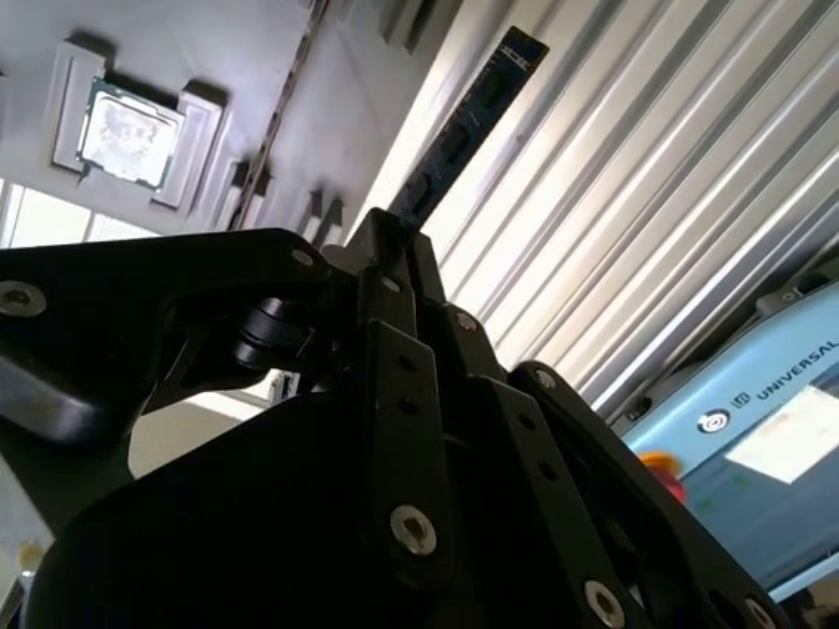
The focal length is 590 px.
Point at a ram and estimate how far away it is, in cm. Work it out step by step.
Position in the image: (468, 125)
Edges: (404, 220), (530, 37)
Apparent size = √((530 − 404)² + (220 − 37)²) = 222 px
True size ≈ 5.2 cm
Distance from the camera = focal length × true size / apparent size = 590 × 5.2 / 222 = 13.8 cm
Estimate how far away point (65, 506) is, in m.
0.063
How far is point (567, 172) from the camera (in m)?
0.274
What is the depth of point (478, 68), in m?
0.247
